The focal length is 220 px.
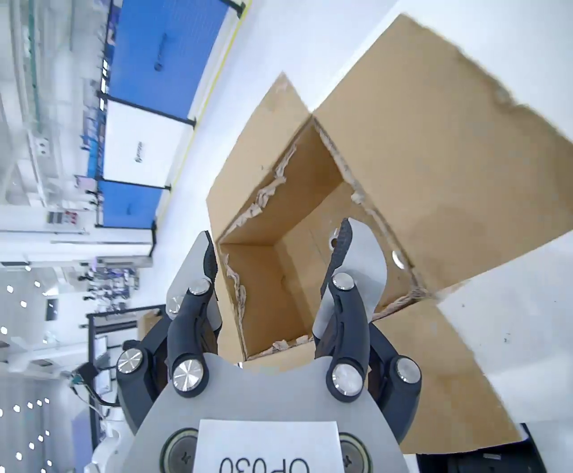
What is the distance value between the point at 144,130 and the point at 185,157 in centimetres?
58.6

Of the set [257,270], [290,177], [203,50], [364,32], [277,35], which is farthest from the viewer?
[203,50]

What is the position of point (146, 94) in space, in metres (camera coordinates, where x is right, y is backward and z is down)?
(-1.522, -2.414, -1.568)

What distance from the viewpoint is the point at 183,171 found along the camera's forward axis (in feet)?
10.241

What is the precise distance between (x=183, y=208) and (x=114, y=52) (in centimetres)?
184.2

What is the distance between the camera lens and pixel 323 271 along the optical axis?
1.404 feet

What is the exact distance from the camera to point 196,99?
8.723 ft

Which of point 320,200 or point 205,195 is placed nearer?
point 320,200

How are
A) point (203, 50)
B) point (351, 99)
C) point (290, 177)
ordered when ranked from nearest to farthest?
point (351, 99)
point (290, 177)
point (203, 50)

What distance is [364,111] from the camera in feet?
0.723

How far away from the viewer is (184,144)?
122.52 inches

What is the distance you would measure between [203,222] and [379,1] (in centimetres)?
235.9

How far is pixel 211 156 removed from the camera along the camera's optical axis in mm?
2434

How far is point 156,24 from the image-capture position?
192.8 cm

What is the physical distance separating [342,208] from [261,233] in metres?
0.177

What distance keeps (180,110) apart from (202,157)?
721mm

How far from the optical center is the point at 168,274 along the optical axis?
3.394 metres

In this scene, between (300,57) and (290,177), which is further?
(300,57)

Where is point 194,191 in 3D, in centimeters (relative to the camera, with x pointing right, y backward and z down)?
(-106.1, -276.2, -47.7)

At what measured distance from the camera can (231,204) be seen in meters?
0.409

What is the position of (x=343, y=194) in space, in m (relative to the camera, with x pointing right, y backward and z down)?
(0.125, -0.402, -0.065)

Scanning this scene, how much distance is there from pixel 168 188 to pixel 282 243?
366.6cm

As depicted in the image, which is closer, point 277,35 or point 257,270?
point 257,270
